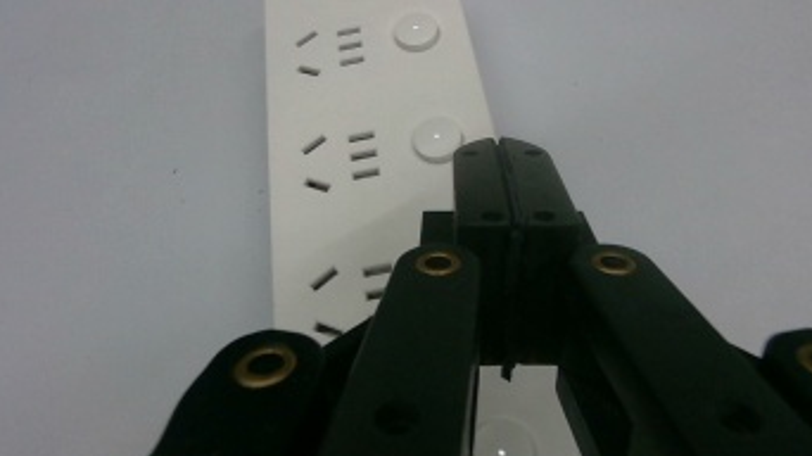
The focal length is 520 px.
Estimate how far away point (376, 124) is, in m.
0.156
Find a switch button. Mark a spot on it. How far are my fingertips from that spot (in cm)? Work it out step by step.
Where the fingertips would meet: at (506, 216), depth ≈ 11.2 cm
Switch button: at (433, 138), depth ≈ 15.0 cm
Forward = object depth - fingertip depth = 15.0 - 11.2 = 3.8 cm
Right of the fingertips ≈ -1.8 cm
Down from the fingertips ≈ -2.2 cm
Distance = √(forward² + right² + down²) = √(3.8² + (-1.8)² + (-2.2)²) = 4.7 cm
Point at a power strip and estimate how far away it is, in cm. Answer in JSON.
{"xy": [366, 100], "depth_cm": 16.0}
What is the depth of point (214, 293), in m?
0.170
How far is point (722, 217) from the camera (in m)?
0.170
